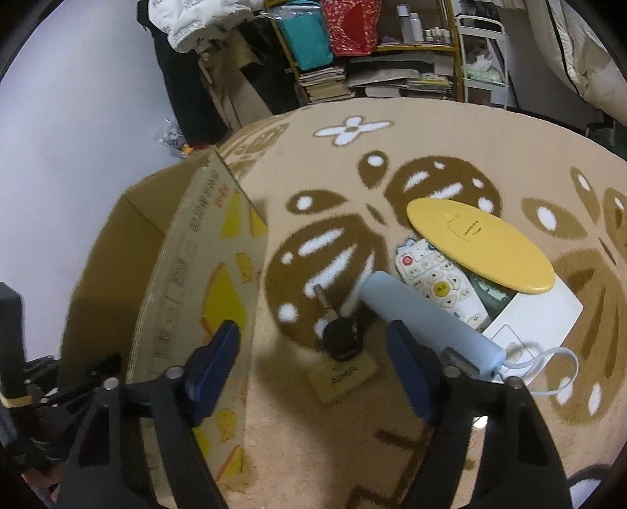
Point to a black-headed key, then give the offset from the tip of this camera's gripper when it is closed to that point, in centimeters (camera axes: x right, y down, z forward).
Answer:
(341, 337), offset (1.8, 1.7, 3.2)

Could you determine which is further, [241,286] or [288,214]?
[288,214]

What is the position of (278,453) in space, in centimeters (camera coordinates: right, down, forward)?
(-2.6, 14.5, 13.7)

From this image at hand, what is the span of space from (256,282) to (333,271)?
0.07m

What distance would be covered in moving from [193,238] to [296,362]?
11.6 centimetres

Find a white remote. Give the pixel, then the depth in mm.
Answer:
[435,282], 157 mm

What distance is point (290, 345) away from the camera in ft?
0.59

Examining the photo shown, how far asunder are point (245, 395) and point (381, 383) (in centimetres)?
10.6

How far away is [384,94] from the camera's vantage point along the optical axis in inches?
32.01

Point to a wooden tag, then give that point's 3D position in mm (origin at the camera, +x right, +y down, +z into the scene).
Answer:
[345,376], at (22, 83, 157)

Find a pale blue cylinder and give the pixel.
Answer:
(423,317)

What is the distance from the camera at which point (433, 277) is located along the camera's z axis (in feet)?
0.52

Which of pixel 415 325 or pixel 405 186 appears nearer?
pixel 415 325

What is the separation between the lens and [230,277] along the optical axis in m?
0.17

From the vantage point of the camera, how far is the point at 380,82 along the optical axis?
77.4 centimetres

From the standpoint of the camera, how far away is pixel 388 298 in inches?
5.80

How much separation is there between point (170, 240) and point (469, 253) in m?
0.19

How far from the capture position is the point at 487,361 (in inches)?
3.18

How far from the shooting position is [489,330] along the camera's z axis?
0.361 ft

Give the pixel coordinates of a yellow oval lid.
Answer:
(478, 243)

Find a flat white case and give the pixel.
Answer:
(537,313)

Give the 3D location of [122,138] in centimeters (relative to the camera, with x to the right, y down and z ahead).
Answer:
(-83.1, -53.1, 70.4)

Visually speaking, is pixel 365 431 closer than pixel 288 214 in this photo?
Yes
